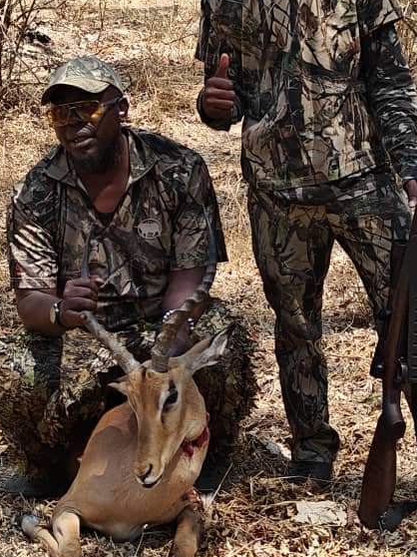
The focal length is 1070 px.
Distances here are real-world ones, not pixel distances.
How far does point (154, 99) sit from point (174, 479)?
21.7 feet

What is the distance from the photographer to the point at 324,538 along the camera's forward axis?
4.10 metres

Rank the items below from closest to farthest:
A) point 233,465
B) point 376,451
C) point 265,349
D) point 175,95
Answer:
1. point 376,451
2. point 233,465
3. point 265,349
4. point 175,95

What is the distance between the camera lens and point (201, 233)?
13.9 feet

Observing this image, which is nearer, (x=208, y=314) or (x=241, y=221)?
(x=208, y=314)

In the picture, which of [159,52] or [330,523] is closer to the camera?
[330,523]

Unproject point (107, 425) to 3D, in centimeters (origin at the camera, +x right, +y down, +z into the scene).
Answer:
(-38, 56, 412)

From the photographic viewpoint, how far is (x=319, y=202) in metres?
3.92

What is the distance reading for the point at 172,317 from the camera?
3.77 meters

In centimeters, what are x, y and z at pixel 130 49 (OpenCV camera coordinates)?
(-82, -239, 1107)

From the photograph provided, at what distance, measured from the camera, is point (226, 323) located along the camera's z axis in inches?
168

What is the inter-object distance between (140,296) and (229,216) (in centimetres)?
379

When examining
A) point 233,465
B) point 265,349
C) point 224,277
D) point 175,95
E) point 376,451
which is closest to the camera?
point 376,451

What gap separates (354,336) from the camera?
616 centimetres

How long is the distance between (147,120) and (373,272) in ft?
20.3

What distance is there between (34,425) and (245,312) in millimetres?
2570

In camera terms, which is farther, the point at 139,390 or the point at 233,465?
the point at 233,465

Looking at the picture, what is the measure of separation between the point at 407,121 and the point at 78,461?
6.20 feet

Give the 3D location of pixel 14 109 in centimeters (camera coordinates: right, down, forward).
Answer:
(-179, -156, 980)

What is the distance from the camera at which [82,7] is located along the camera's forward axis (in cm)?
1045

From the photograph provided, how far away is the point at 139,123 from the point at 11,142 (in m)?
1.23

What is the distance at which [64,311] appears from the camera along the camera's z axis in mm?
3931

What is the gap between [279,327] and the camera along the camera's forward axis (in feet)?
14.0
